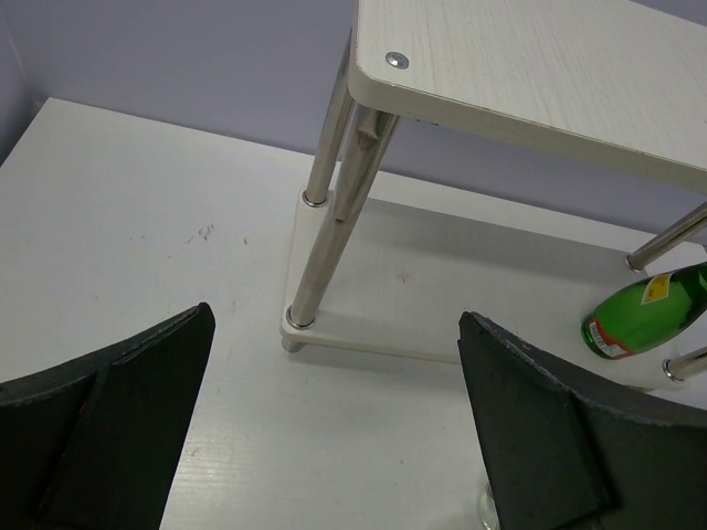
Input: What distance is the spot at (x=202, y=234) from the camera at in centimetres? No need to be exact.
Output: 53
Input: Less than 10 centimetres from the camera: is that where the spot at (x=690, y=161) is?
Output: No
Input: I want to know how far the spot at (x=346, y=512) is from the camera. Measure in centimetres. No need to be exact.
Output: 41
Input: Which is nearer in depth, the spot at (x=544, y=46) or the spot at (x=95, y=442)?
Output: spot at (x=95, y=442)
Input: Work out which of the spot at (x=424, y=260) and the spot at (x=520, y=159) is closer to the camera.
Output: spot at (x=424, y=260)
